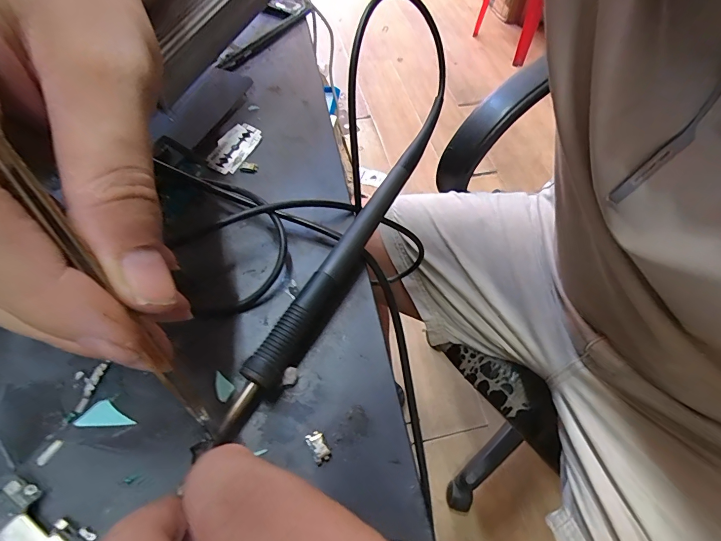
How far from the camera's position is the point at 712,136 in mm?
186

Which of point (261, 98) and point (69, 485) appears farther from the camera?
point (261, 98)

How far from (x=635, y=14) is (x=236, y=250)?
224 mm

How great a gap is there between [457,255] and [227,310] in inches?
12.97

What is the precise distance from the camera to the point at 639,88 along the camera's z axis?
19.5 cm

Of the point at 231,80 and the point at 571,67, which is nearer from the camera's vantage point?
the point at 571,67

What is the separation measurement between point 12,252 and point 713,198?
0.878ft

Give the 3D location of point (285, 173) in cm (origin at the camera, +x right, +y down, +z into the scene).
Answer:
(-4.7, -6.0, 24.1)

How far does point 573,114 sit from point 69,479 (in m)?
0.31

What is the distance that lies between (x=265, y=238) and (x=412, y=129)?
140.0 cm

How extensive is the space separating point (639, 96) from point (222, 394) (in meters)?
0.25

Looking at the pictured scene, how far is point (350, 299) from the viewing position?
19.0 centimetres

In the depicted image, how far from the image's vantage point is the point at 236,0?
22.8 cm

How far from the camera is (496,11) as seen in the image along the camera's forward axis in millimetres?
1928

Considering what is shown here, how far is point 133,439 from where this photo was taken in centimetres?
15.0

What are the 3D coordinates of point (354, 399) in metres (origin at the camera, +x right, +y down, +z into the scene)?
(-0.003, 0.055, 0.164)

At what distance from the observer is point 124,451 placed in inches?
5.84

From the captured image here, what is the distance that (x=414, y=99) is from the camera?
1597 millimetres

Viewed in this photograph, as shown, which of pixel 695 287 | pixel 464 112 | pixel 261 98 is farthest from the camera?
pixel 464 112

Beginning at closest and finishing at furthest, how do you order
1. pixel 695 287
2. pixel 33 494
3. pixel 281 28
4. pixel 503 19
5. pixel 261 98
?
pixel 33 494, pixel 695 287, pixel 261 98, pixel 281 28, pixel 503 19

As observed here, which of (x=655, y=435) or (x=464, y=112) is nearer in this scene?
(x=655, y=435)

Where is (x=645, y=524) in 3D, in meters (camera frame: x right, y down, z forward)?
(0.233, 0.208, 0.316)

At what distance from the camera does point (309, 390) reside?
16.4 centimetres
